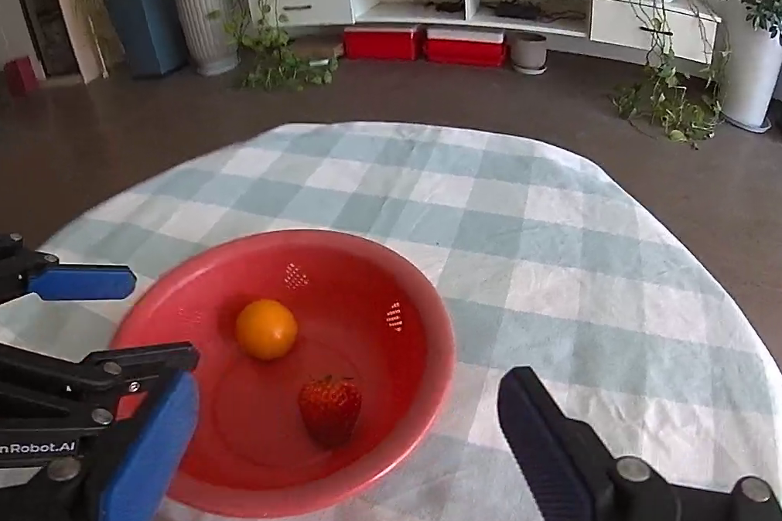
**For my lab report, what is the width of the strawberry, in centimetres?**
3.4cm

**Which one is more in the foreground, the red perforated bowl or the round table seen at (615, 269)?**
the red perforated bowl

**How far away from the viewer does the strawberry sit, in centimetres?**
24.4cm

